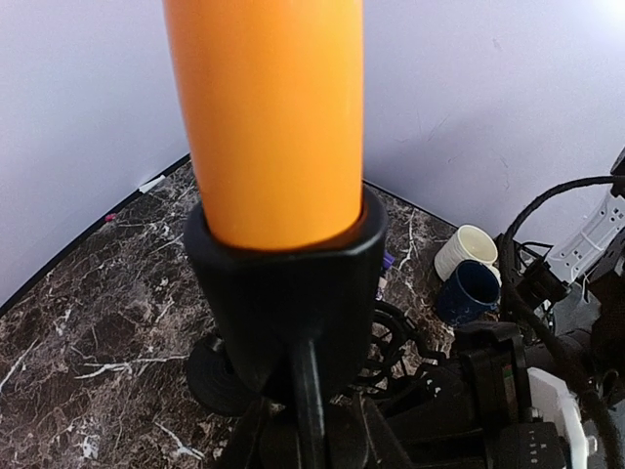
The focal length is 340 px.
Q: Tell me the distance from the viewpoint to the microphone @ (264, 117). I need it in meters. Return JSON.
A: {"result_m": 0.05}
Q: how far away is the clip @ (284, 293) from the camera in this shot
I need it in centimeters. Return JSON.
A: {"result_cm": 6}
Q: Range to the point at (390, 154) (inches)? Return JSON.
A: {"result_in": 30}
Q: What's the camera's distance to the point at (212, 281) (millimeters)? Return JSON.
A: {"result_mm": 62}
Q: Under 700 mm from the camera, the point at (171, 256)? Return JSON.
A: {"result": true}
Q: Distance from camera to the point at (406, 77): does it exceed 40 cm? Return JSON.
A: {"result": true}
